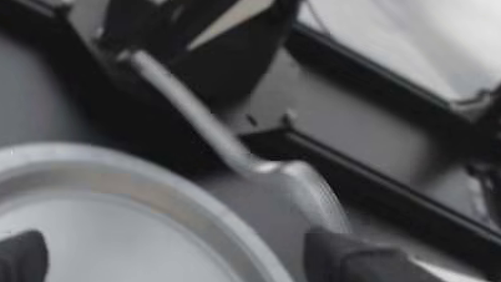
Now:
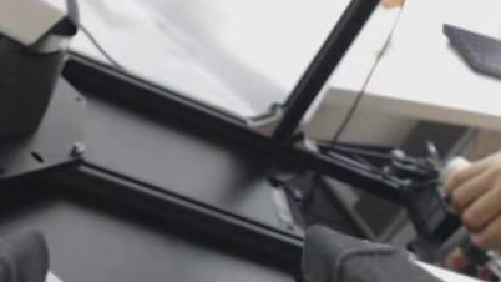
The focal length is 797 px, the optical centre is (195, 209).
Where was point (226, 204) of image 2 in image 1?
[419, 185]
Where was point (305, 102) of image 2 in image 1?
out of view
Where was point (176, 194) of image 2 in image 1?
[377, 172]
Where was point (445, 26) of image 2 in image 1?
out of view
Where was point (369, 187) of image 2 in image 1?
out of view
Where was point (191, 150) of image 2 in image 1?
[392, 128]
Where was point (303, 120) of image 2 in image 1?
out of view
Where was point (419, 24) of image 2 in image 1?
out of view
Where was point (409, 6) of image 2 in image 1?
out of view
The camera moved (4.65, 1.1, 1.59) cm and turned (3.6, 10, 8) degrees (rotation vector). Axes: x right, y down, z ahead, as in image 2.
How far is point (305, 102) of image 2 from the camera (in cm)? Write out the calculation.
In image 1: out of view, so can't triangulate
Depth by eye ≈ 77.7 cm
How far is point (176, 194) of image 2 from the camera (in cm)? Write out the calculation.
In image 1: (377, 172)
Lens distortion: small
Corrected for the turn = (377, 172) rotated by (-3.6, -10, -8) degrees = (232, 208)
Parallax in x = 232 − 176 = 56 px
Pixels from centre = 232 − 195 = 37 px
Depth = (focal length × move right − pixels from centre × move ahead) ÷ parallax = (797 × 4.65 − 37 × 1.59) ÷ 56 = (3706.05 − 58.83) ÷ 56 = 3647.22 ÷ 56 = 65.1 cm
